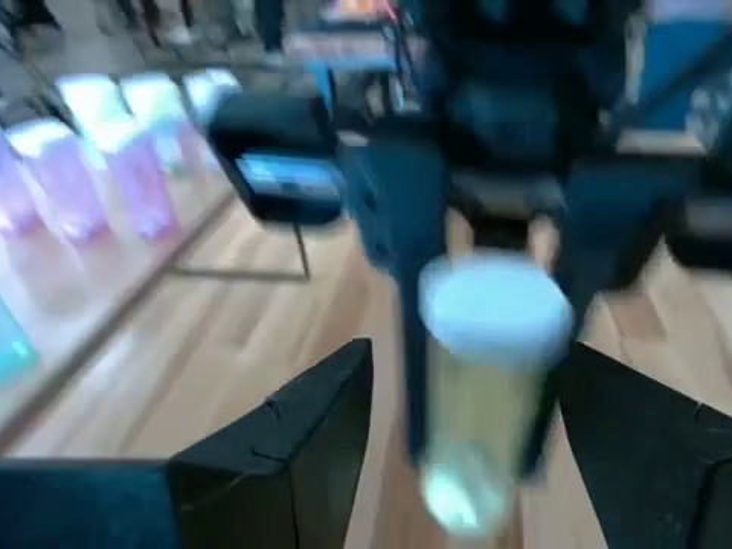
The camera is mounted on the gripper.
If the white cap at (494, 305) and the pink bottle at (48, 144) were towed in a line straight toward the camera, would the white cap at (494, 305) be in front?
yes
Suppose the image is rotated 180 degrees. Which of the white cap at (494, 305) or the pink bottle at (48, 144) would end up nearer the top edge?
the white cap
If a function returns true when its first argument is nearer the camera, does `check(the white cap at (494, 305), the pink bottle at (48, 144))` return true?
yes
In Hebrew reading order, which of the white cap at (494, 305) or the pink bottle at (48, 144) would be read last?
the pink bottle
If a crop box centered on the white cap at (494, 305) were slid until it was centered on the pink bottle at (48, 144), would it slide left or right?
left
